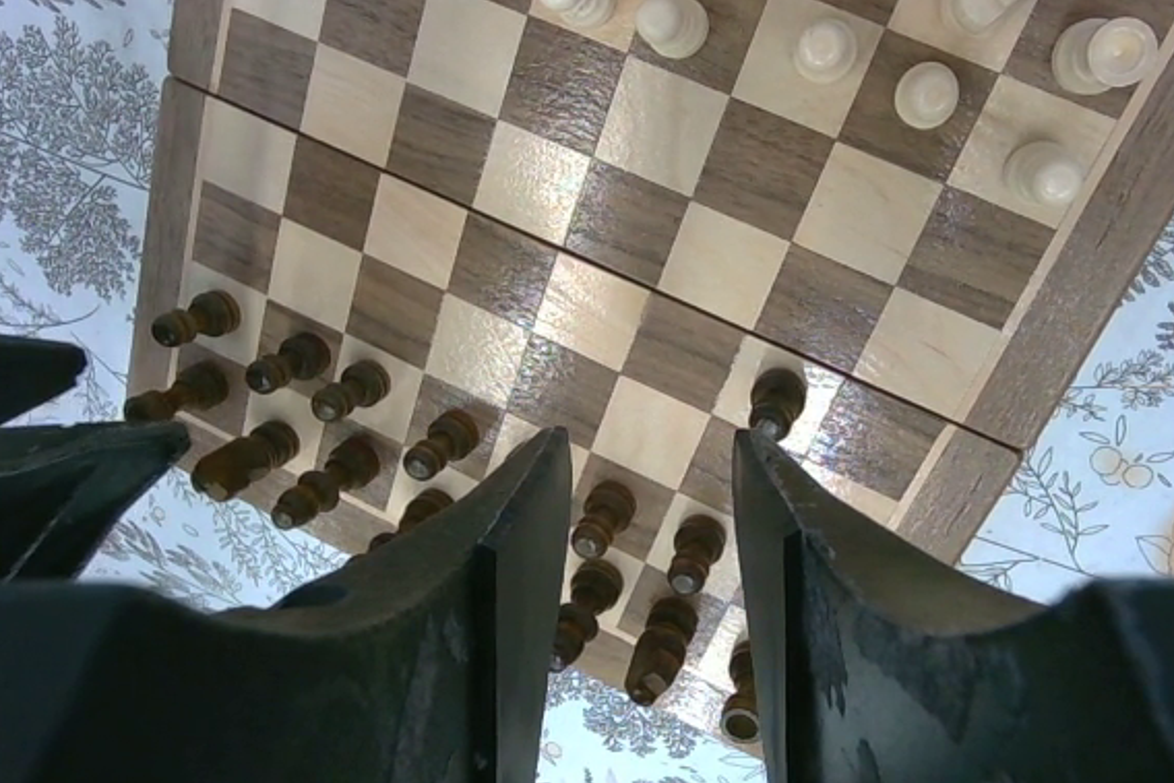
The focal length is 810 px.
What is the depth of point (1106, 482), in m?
0.249
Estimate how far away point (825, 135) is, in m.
0.215
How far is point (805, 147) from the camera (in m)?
0.217
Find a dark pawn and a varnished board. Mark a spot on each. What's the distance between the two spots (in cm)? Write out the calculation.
Dark pawn: pixel (213, 312), depth ≈ 27.1 cm
Varnished board: pixel (767, 199), depth ≈ 22.3 cm
Difference in the image plane ≈ 18.2 cm
Depth difference = 27.1 - 22.3 = 4.8 cm
Total distance = √(difference in the image plane² + depth difference²) = √(18.2² + 4.8²) = 18.8 cm
